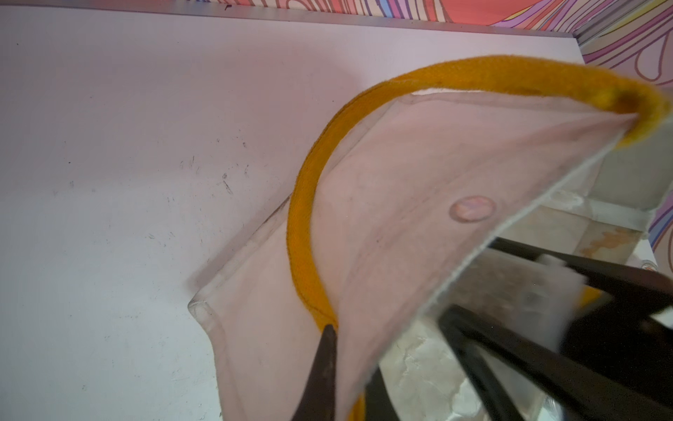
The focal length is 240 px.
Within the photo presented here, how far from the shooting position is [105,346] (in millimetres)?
219

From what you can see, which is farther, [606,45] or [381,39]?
[606,45]

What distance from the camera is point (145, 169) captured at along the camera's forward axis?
254 millimetres

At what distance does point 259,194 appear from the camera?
283 millimetres

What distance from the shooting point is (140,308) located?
231 millimetres

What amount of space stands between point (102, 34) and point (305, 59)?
0.766ft

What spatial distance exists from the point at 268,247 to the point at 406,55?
36.7 centimetres

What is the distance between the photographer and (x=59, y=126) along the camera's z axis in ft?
0.783

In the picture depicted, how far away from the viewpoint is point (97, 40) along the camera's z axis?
0.869 feet

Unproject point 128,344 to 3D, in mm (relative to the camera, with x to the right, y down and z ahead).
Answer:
(-199, 123, 224)

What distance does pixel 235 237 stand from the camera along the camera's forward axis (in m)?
0.267

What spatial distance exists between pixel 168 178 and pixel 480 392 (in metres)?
0.312

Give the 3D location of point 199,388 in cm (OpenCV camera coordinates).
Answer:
(-13.7, 16.9, 23.4)

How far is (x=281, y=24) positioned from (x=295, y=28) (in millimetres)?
20

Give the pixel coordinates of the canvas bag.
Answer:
(400, 175)

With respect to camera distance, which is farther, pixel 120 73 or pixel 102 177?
pixel 120 73

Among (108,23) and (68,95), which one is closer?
(68,95)

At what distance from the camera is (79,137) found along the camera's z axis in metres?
0.242
